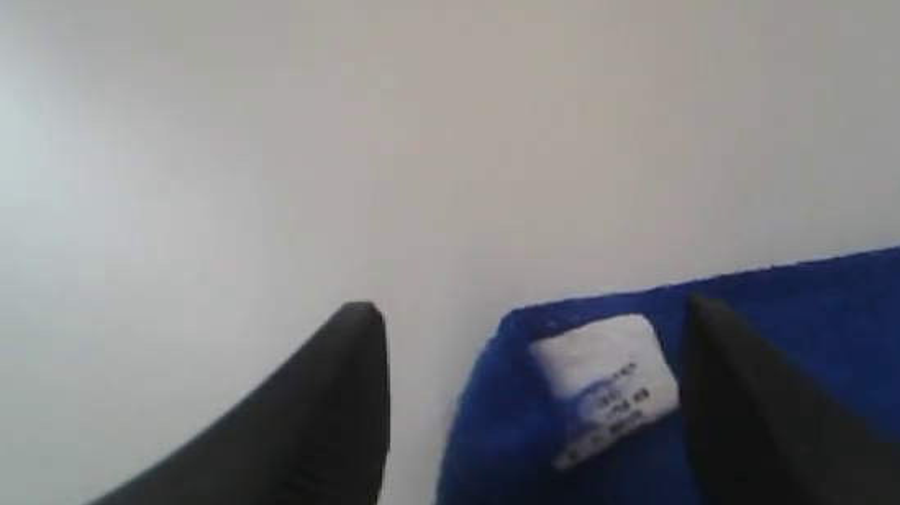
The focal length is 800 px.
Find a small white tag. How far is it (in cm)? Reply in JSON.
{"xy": [607, 368], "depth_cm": 15.7}
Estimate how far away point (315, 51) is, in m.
0.208
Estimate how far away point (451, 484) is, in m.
0.151
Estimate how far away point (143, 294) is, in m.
0.178
